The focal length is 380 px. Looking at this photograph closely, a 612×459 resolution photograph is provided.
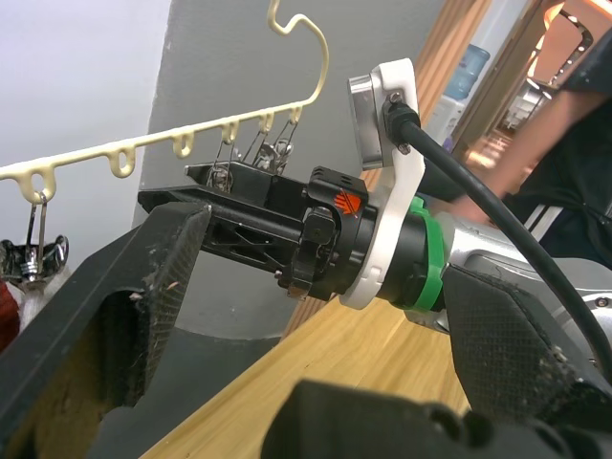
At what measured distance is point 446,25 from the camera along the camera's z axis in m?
0.549

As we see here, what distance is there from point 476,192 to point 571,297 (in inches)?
1.65

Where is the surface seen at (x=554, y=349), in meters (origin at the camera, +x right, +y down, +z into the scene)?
(0.044, 0.021, 0.065)

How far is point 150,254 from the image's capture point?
68mm

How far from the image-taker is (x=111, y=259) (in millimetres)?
66

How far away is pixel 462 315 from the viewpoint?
0.302 ft

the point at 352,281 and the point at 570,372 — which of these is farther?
the point at 352,281

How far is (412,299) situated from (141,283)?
135 millimetres

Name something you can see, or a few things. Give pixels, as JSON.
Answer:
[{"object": "person", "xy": [574, 143]}]

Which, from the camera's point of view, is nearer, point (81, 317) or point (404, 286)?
point (81, 317)

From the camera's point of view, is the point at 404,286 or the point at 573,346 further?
the point at 404,286

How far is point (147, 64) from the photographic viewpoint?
2.539 ft

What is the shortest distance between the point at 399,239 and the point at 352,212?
0.98 inches

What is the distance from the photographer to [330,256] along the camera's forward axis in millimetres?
160

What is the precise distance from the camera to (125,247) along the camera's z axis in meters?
0.069

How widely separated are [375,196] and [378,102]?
4.2 centimetres

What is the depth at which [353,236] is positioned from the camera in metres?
0.161

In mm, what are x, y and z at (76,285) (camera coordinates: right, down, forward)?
(-37, 9, 61)
